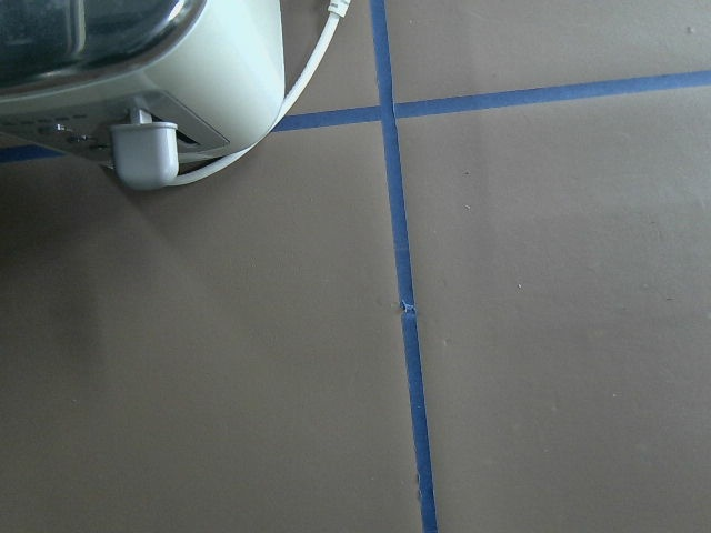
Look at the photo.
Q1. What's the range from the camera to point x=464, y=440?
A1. around 35.3 cm

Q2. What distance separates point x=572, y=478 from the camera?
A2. around 35.2 cm

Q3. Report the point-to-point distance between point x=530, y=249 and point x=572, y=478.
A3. around 15.9 cm

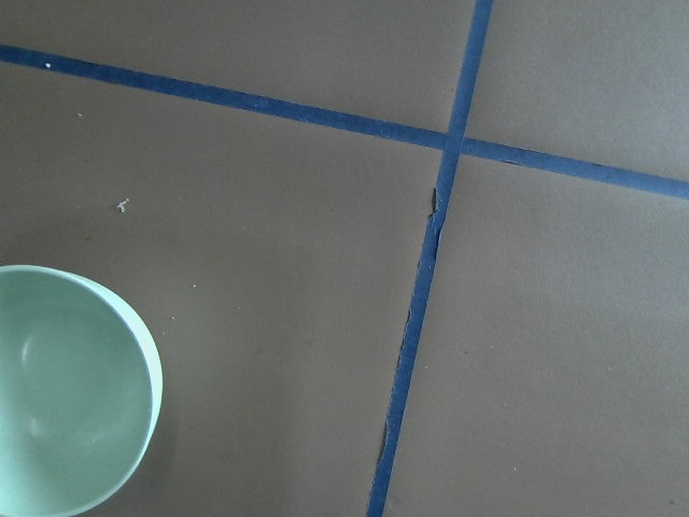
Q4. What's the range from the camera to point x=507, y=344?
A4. around 30.9 cm

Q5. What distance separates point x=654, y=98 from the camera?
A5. around 29.8 cm

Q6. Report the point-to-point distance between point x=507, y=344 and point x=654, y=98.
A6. around 17.2 cm

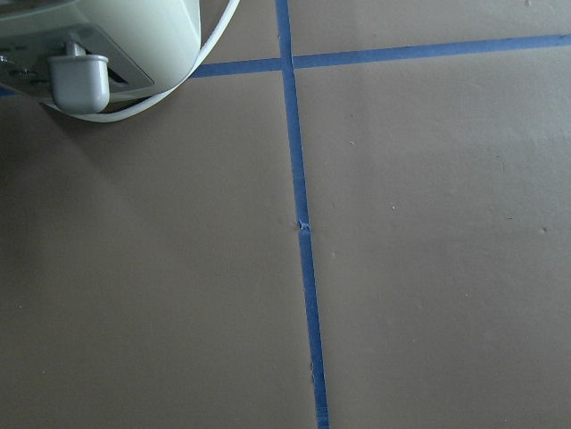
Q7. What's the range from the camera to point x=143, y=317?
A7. around 34.1 cm

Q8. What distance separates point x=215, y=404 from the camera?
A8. around 34.7 cm

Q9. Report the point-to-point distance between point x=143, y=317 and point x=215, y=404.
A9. around 9.4 cm

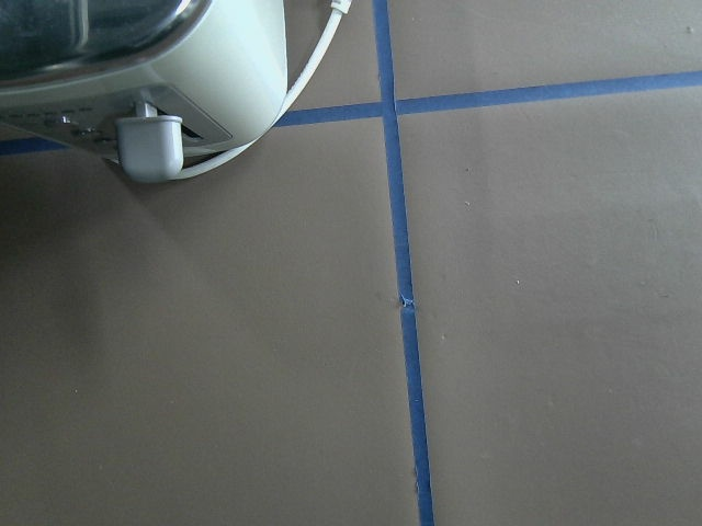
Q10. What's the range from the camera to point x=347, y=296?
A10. around 35.1 cm

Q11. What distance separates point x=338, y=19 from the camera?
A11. around 33.6 cm

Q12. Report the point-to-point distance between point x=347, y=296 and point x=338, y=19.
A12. around 18.5 cm

